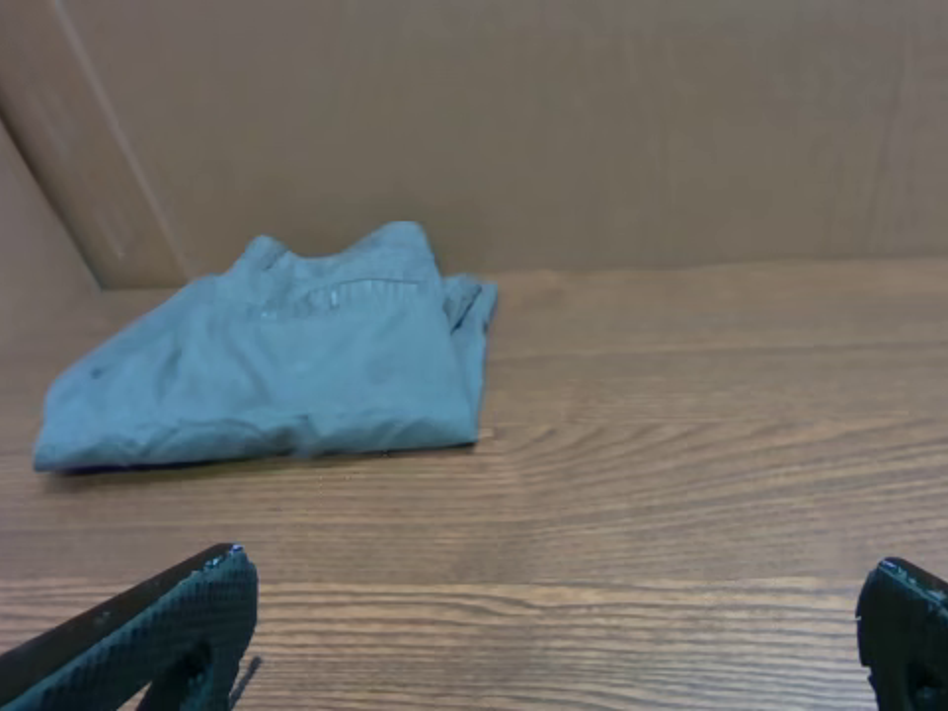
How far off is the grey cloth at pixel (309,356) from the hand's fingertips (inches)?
14.9 inches
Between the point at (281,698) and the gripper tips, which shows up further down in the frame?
the point at (281,698)
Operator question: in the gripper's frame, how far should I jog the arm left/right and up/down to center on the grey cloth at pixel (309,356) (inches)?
left: 6.7 inches, down: 4.6 inches
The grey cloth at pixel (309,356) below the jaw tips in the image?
no
